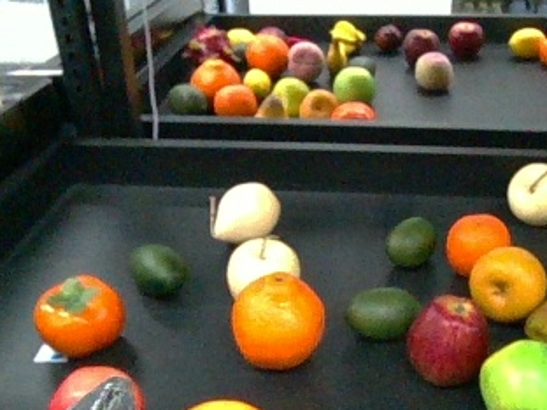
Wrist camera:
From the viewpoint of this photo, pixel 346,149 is 108 cm away.
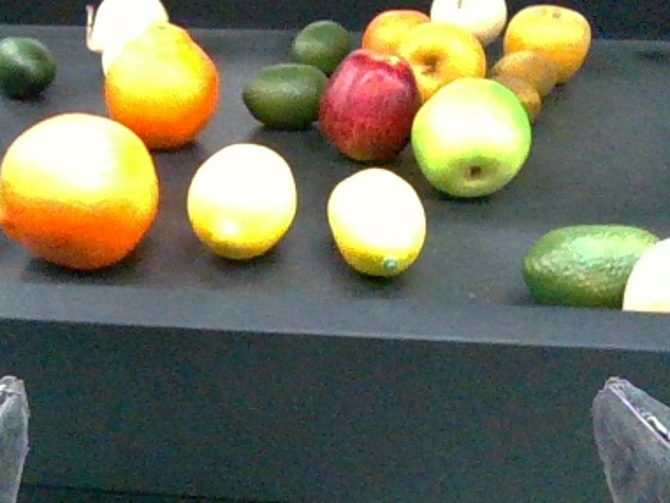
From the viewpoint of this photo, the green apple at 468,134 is 51 cm away.
